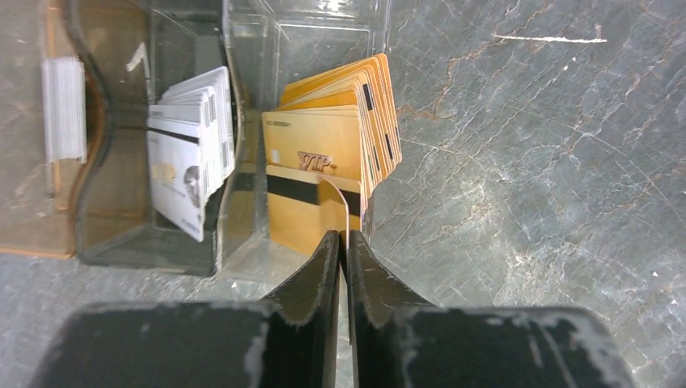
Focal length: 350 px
Query: Tell me: the point at (654, 356) or the point at (317, 104), which is nearer the camera?
Result: the point at (317, 104)
Query: Tell me: the point at (565, 238) or the point at (179, 248), which is nearer the camera?
Result: the point at (179, 248)
Query: Tell me: the point at (550, 134) or the point at (296, 301), which is nearer the camera?
Result: the point at (296, 301)
Query: Give the 3D distance separating the point at (550, 134) and the point at (296, 301). [mm]
Result: 216 millimeters
Query: How far is the point at (565, 238) away from the point at (134, 237), in mm?
Result: 286 millimeters
Query: the depth at the point at (134, 237), in mm?
Result: 227 millimeters
